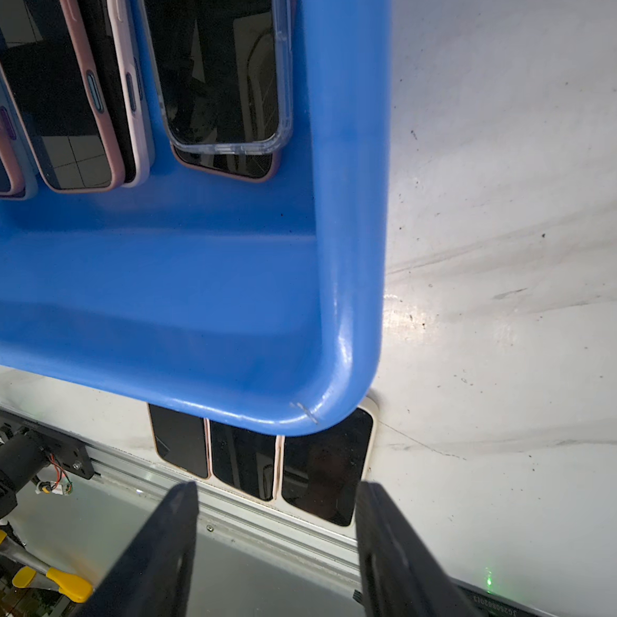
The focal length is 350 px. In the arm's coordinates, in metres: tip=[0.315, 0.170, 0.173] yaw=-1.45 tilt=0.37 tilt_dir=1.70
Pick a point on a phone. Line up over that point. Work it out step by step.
Phone: pixel (218, 30)
Going straight down, the gripper lands at: (317, 412)
Gap right in the picture ~ -0.080 m
Gap up in the picture ~ 0.120 m
Picture right, in the arm's axes = (cos(yaw), sin(yaw)) = (cos(-1.45), sin(-1.45)) = (0.121, -0.993)
Picture up, in the arm's axes = (-sin(yaw), cos(yaw)) = (0.993, 0.121)
Move = gap right * picture right + gap up * picture up = -0.080 * (0.121, -0.993) + 0.120 * (0.993, 0.121) = (0.109, 0.094) m
Goal = tip + move = (0.315, 0.170) + (0.109, 0.094) = (0.424, 0.264) m
Length of the move = sqrt(0.109**2 + 0.094**2) = 0.144 m
Lined up already (within 0.02 m)? 0.144 >= 0.02, so no
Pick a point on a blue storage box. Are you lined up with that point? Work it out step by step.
Blue storage box: pixel (190, 293)
Going straight down, the gripper lands at: (317, 412)
Gap right in the picture ~ -0.092 m
Gap up in the picture ~ 0.001 m
Picture right, in the arm's axes = (cos(yaw), sin(yaw)) = (cos(-1.45), sin(-1.45)) = (0.121, -0.993)
Picture up, in the arm's axes = (-sin(yaw), cos(yaw)) = (0.993, 0.121)
Move = gap right * picture right + gap up * picture up = -0.092 * (0.121, -0.993) + 0.001 * (0.993, 0.121) = (-0.010, 0.091) m
Goal = tip + move = (0.315, 0.170) + (-0.010, 0.091) = (0.305, 0.261) m
Length of the move = sqrt((-0.010)**2 + 0.091**2) = 0.092 m
Lined up (within 0.02 m)? 0.092 >= 0.02, so no
